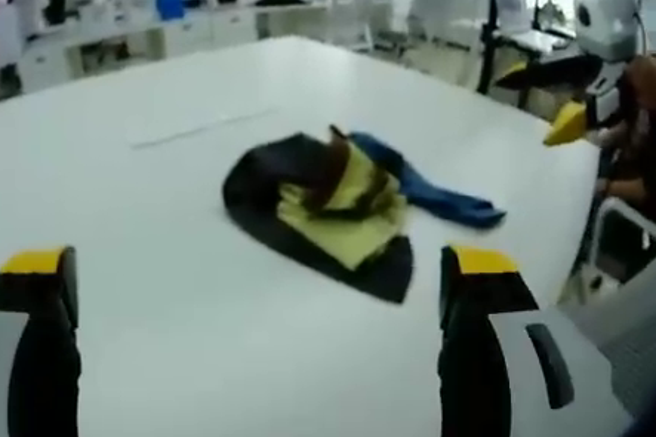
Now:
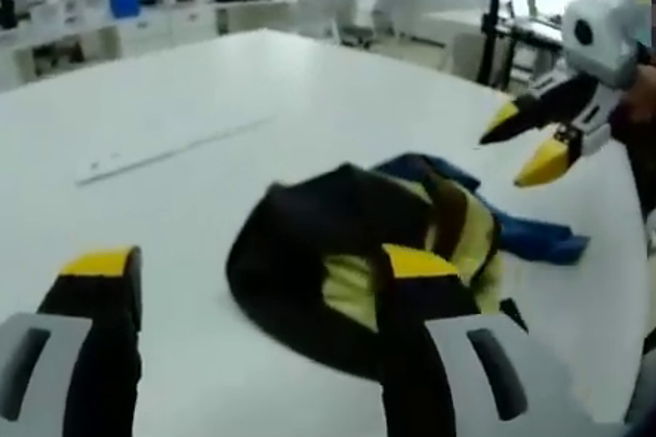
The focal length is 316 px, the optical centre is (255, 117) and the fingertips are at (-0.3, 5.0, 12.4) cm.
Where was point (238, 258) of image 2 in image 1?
[230, 185]
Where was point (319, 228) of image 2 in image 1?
[277, 168]
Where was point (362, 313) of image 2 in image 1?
[298, 223]
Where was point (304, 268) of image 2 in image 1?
[268, 194]
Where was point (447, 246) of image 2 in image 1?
[335, 177]
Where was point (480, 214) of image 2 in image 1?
[360, 161]
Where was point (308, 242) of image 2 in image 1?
[272, 177]
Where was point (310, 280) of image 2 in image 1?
[271, 202]
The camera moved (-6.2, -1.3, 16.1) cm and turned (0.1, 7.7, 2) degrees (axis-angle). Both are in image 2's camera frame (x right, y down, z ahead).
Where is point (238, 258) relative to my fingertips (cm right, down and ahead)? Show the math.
In image 1: (230, 185)
Lens distortion: too large to triangulate
Depth ≈ 19.5 cm
Right of the camera ≈ -1.1 cm
Down from the camera ≈ 9.3 cm
From the fingertips = (right, down, depth) - fingertips = (-1.1, 9.3, 19.5) - (-0.3, 5.0, 12.4) = (-0.8, 4.3, 7.1) cm
Would the fingertips close on that exact spot? no
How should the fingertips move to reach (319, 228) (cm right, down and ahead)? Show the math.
In image 1: (277, 168)
Lens distortion: small
With the camera's turn undone = (277, 168) rotated by (-0.1, -7.7, -2) degrees = (236, 168)
Parallax in x = 236 - 319 = -83 px
Pixels from centre = 236 - 255 = -19 px
Depth = (focal length × move right - pixels from centre × move ahead) / parallax = (316 × (-6.2) - (-19) × 16.1) / (-83) = (-1959.2 - (-305.9)) / (-83) = -1653.3 / (-83) = 19.9 cm
Right of the camera ≈ 4.3 cm
Down from the camera ≈ 7.4 cm
From the fingertips = (right, down, depth) - fingertips = (4.3, 7.4, 19.9) - (-0.3, 5.0, 12.4) = (4.6, 2.4, 7.5) cm
Would the fingertips close on that exact spot? no
